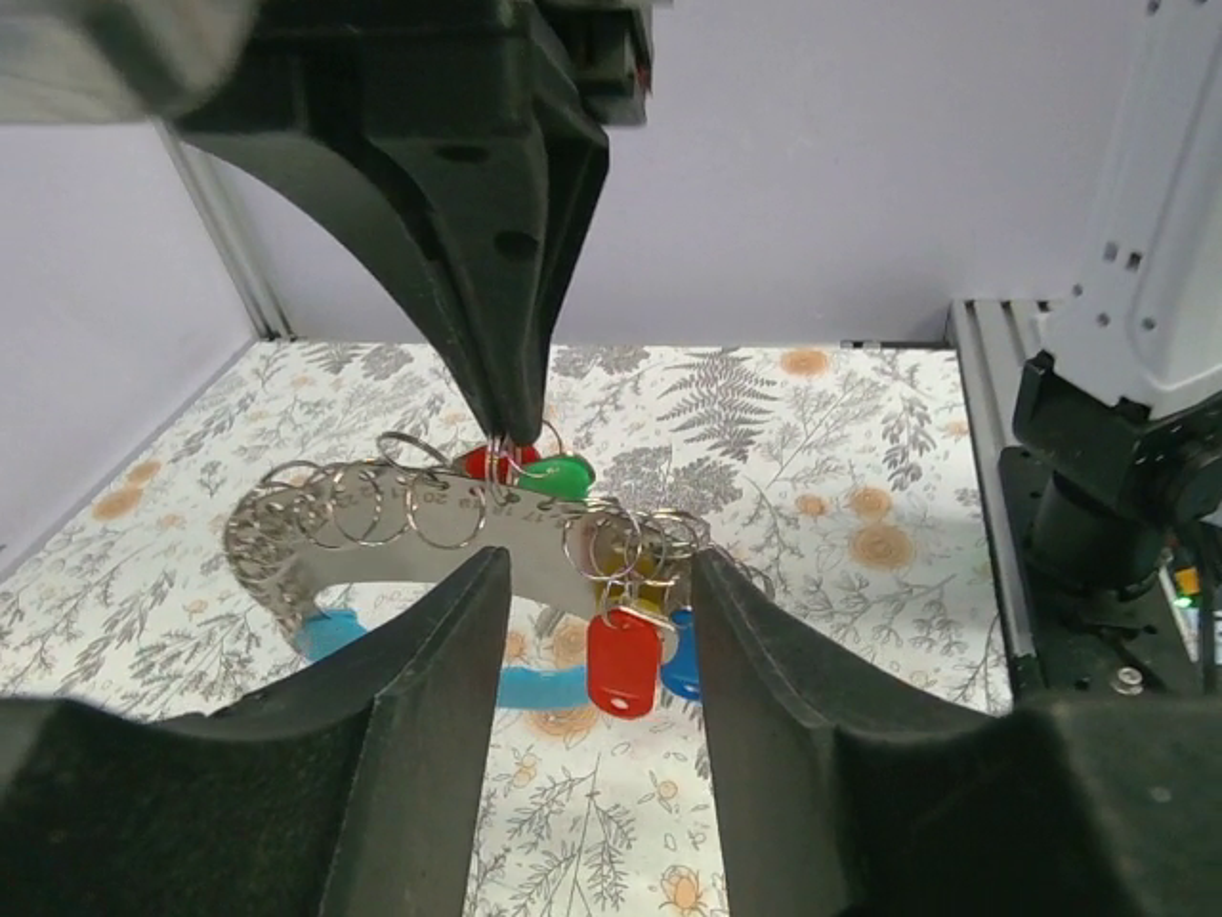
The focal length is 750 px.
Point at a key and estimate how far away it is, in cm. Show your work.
Pixel: (623, 663)
Edges: (587, 664), (661, 664)
Apparent size = 661 - 587 = 74 px
True size: about 2.2 cm
Distance from the camera = focal length * true size / apparent size = 750 * 2.2 / 74 = 22.3 cm
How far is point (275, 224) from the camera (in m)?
0.792
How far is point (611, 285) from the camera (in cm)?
74.3
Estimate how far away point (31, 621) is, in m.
0.528
